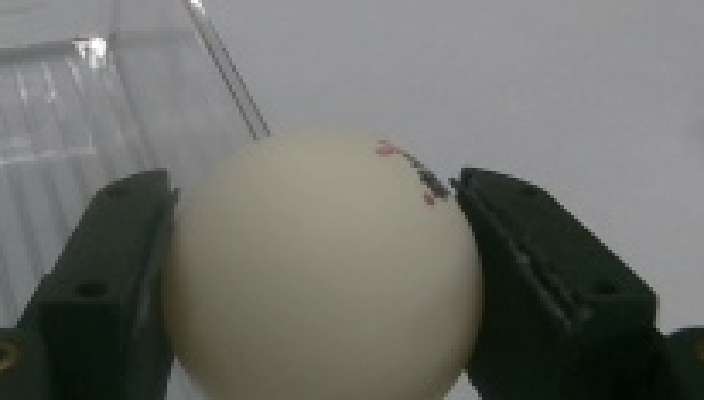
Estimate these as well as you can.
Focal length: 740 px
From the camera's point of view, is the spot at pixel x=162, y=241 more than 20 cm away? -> No.
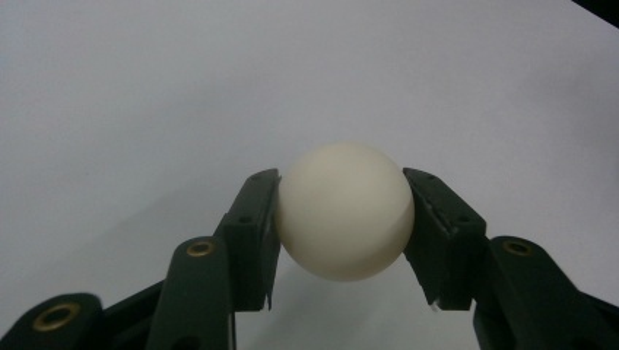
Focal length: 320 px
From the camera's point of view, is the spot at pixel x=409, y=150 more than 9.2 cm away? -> Yes.
